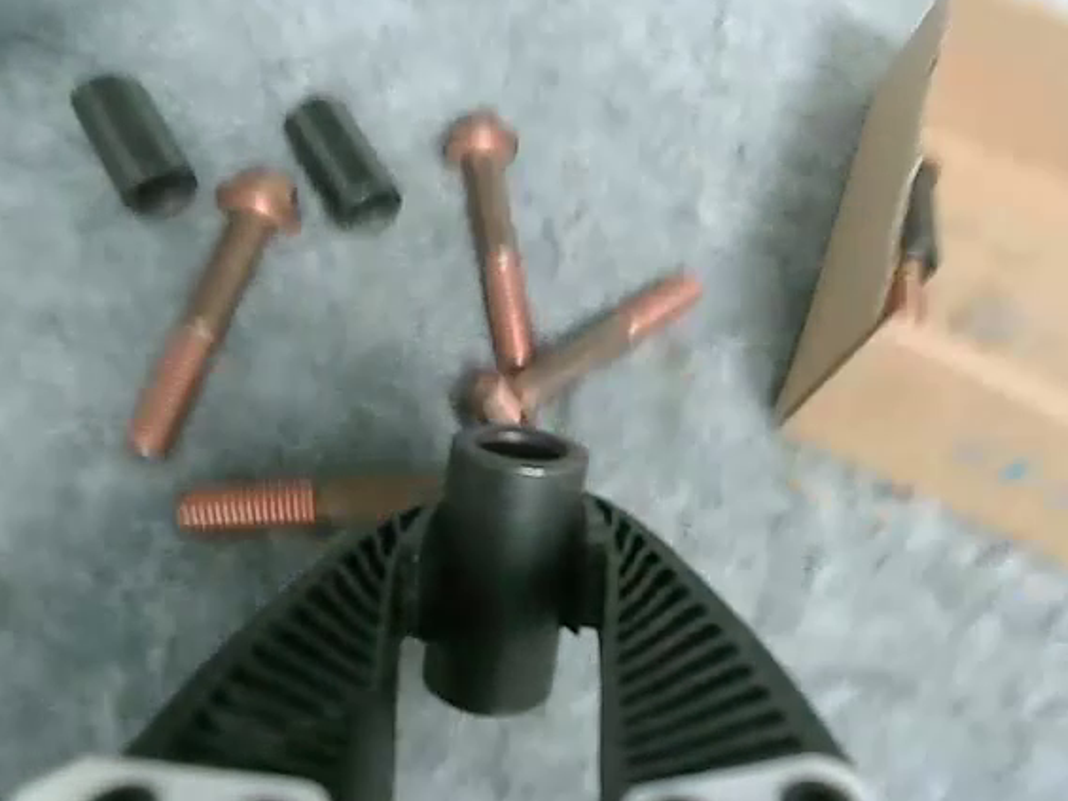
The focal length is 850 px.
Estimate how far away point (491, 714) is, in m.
0.118
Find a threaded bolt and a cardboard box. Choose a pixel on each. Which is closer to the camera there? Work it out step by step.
Threaded bolt: pixel (256, 197), depth ≈ 20.2 cm
Cardboard box: pixel (993, 404), depth ≈ 17.4 cm
Depths: 17.4 < 20.2
Closer: cardboard box
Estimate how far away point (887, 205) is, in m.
0.204
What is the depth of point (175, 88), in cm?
22.7
